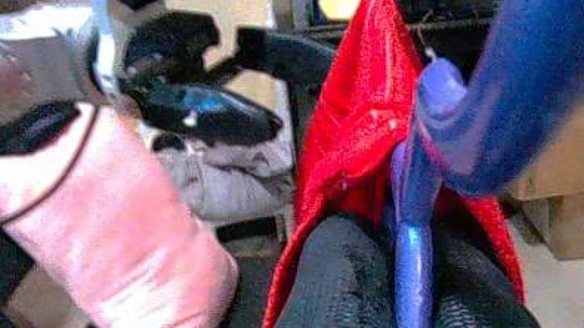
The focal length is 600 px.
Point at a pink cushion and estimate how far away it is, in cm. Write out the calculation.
Position in the image: (116, 235)
Endpoints: (61, 285), (171, 181)
Apparent size = √((171 − 61)² + (285 − 181)²) = 151 px
Actual size ≈ 20.1 cm
Depth = focal length × actual size / apparent size = 600 × 20.1 / 151 = 79.9 cm
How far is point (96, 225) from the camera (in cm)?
76.7
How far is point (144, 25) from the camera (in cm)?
31.9
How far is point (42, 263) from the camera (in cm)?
75.6
